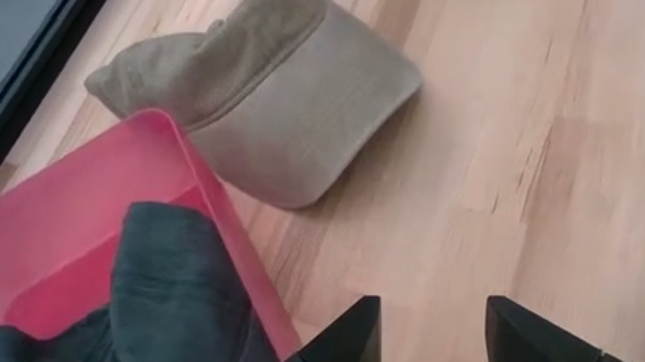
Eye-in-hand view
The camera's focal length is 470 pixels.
How far in the gripper's pointing direction does the red tray at pixel (10,256) lie beyond the fingertips? Roughly is fine. Reply in plain English.
=> It's 174 mm.
What is the lateral distance, with direction, from the gripper tips to the red tray at pixel (10,256)? Roughly is fine. Reply in plain English.
=> 250 mm left or so.
